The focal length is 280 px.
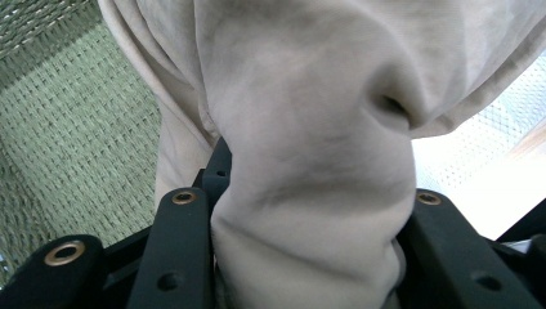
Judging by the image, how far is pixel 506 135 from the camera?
11.97 inches

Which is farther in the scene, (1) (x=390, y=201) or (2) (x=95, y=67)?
(2) (x=95, y=67)

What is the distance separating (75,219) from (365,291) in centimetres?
35.5

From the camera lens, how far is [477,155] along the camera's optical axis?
0.302 meters

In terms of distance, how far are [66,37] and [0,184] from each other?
196mm

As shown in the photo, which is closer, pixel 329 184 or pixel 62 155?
pixel 329 184

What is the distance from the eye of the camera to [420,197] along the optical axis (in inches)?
3.11

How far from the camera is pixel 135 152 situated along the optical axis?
12.79 inches

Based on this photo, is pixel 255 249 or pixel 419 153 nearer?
pixel 255 249

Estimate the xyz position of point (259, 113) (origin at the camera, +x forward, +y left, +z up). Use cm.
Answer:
(5.9, 0.3, 0.9)

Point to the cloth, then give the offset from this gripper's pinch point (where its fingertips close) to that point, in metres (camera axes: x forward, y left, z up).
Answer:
[309, 116], offset (-0.056, 0.003, 0.010)

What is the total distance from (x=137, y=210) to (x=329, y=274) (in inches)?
11.88

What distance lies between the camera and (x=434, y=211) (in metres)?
0.072

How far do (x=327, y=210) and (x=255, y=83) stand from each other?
0.032 m

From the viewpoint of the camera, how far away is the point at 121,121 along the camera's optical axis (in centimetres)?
33.4

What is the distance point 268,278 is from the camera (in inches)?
2.48

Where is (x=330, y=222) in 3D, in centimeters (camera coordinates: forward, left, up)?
(6.1, -1.3, -1.5)

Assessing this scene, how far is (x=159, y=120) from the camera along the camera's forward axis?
1.084ft
